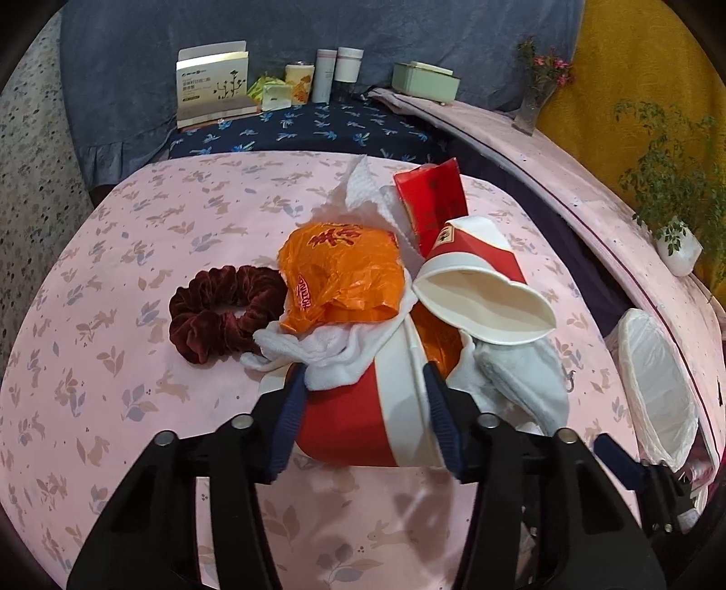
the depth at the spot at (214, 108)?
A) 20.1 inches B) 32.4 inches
A)
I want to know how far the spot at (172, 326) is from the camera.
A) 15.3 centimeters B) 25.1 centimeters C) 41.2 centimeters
A)
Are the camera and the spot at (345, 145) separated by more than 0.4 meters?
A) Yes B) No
A)
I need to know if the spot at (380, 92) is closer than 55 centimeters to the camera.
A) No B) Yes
A)
